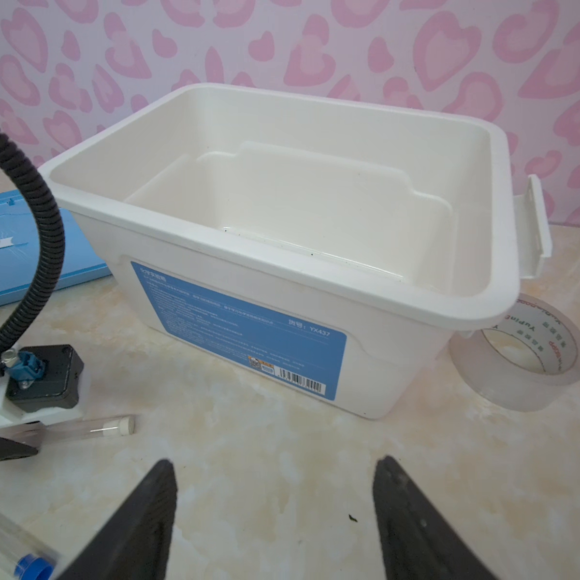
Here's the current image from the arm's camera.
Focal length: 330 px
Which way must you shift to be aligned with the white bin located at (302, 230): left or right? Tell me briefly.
Right!
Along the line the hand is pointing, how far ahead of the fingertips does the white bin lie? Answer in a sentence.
I'd say 349 mm.
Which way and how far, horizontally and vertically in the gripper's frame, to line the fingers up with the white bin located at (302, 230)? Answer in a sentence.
Move the gripper 43 mm right and 38 mm down.
